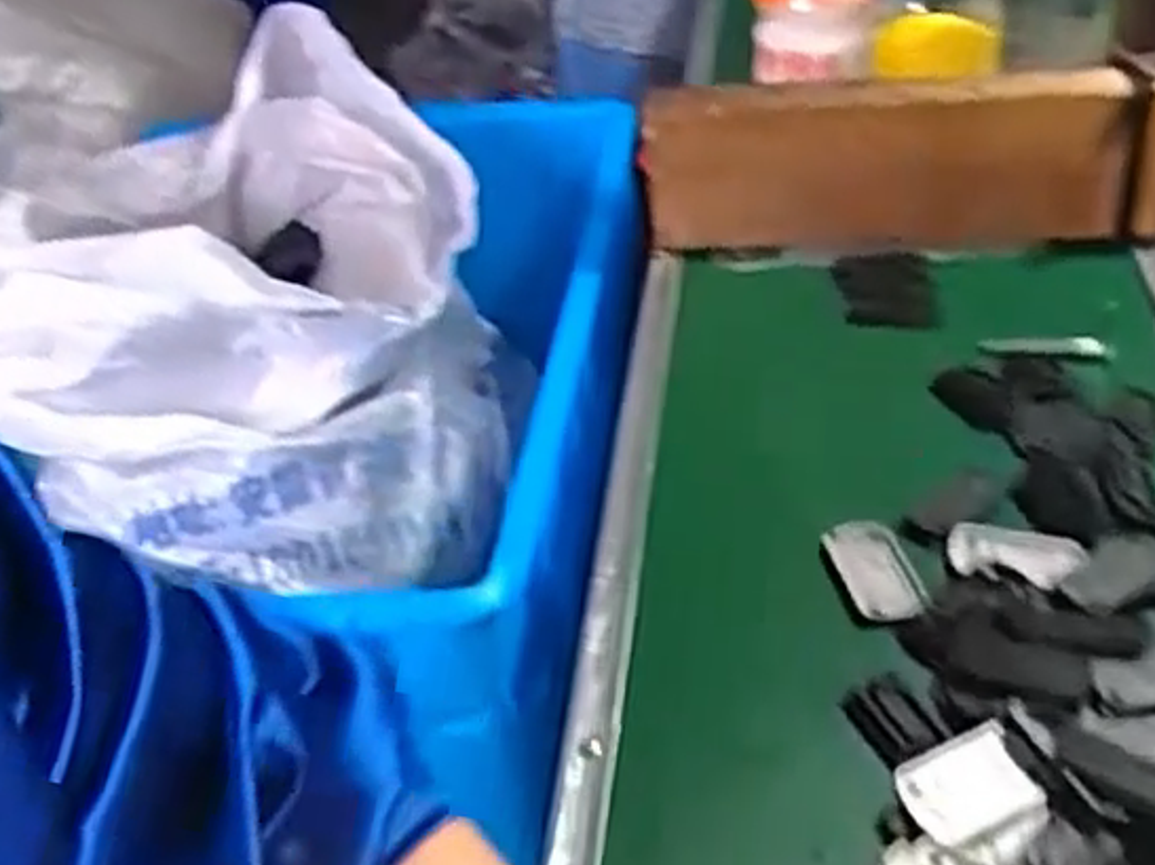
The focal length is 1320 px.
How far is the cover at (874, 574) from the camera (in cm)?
52.8
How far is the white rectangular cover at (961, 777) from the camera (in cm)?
43.3
